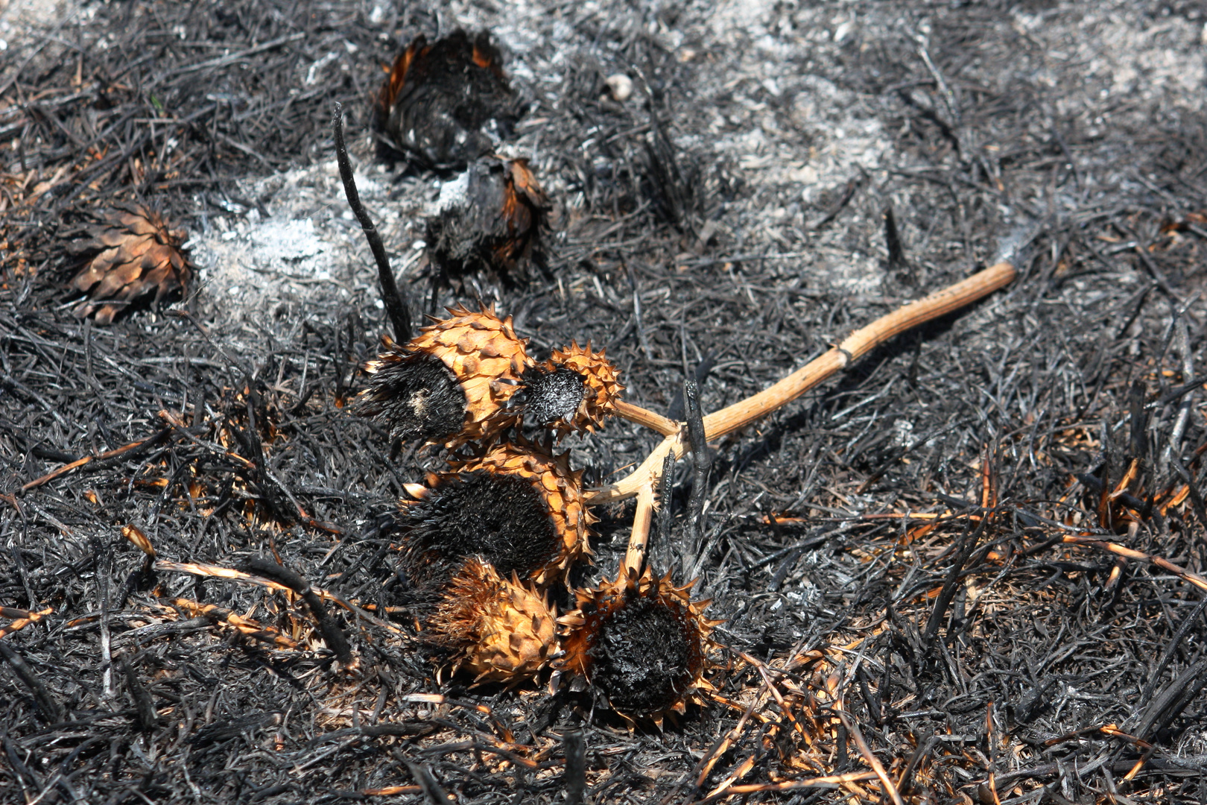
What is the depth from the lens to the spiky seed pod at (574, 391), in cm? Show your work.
Edges: (529, 387), (624, 388)
True span across the line of sight ~ 27.4 cm
Span in the image = sqrt((624 - 529)**2 + (388 - 387)**2) = 95 px
Focal length ~ 830 px
Distance = focal length * true span / span in the image = 830 * 27.4 / 95 = 239.4 cm
